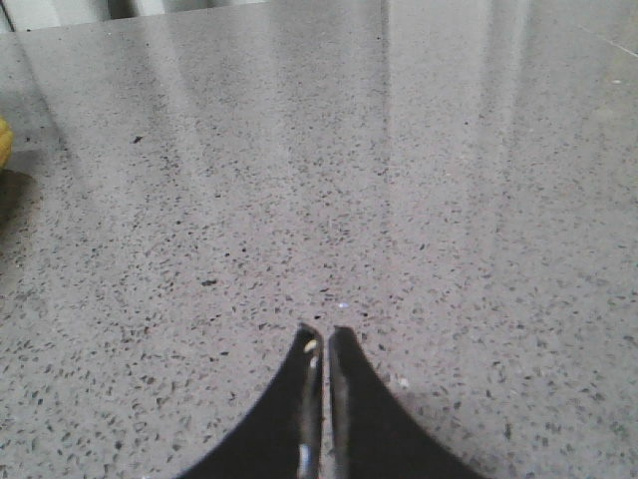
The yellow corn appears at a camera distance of 28.3 centimetres.
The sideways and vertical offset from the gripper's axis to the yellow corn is 18.1 centimetres to the left and 2.4 centimetres up.
